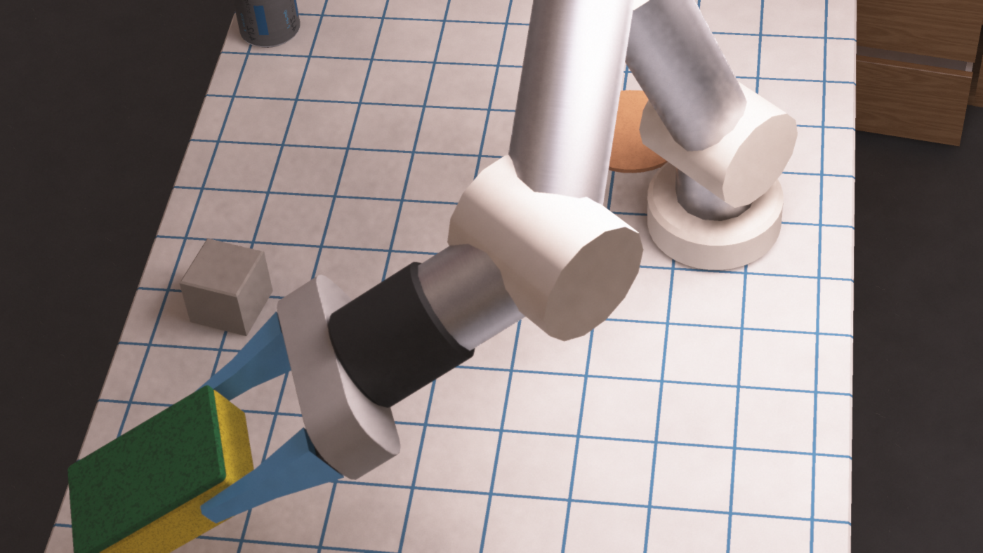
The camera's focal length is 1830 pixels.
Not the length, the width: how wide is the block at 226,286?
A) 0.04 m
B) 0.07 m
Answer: B
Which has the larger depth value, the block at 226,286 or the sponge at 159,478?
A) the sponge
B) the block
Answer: B
